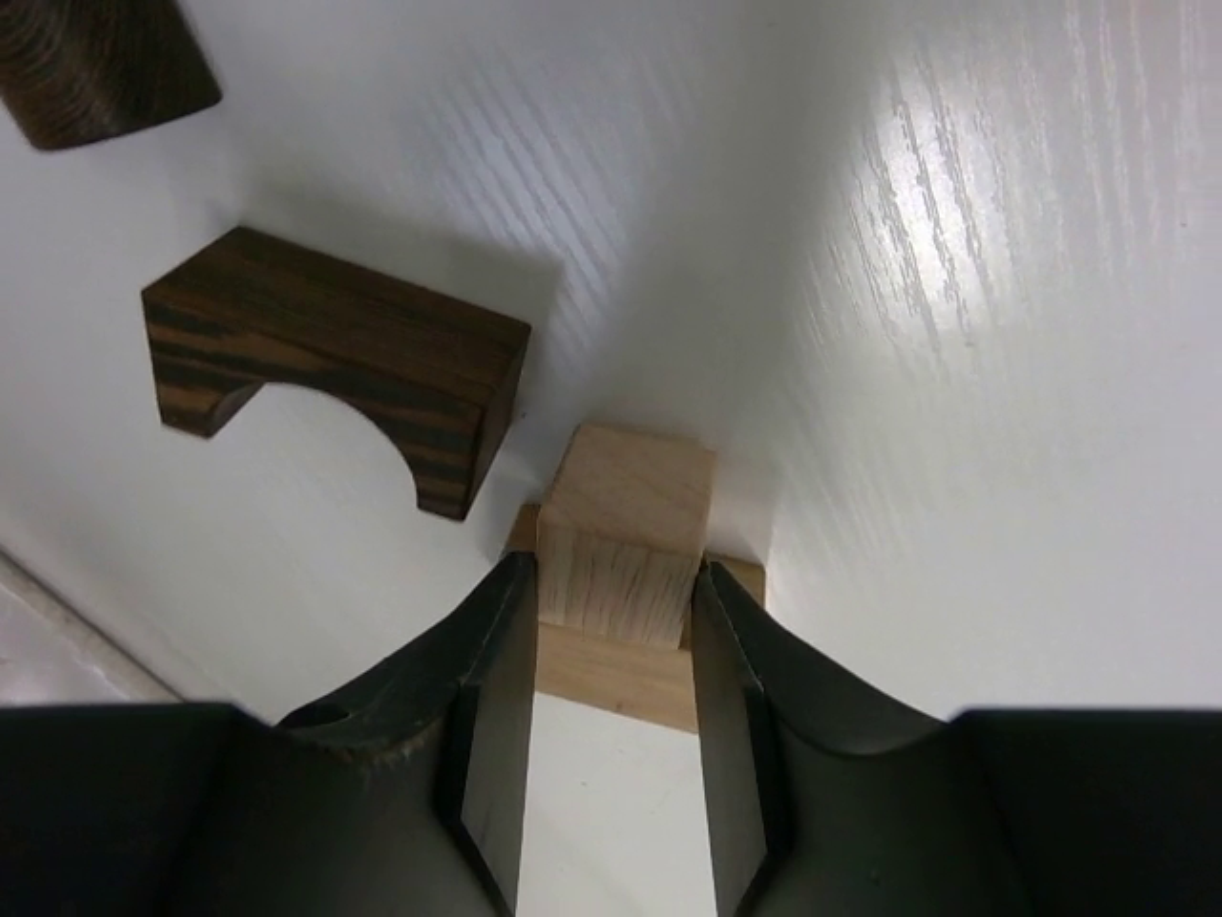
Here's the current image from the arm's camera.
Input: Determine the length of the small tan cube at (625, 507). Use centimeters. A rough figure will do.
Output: 4 cm
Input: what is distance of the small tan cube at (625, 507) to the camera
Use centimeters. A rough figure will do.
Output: 14 cm
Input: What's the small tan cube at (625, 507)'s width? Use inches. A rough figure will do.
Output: 1 in
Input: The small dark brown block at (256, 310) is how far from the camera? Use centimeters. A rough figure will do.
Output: 13 cm
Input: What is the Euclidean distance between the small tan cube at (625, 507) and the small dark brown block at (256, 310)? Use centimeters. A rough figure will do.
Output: 7 cm
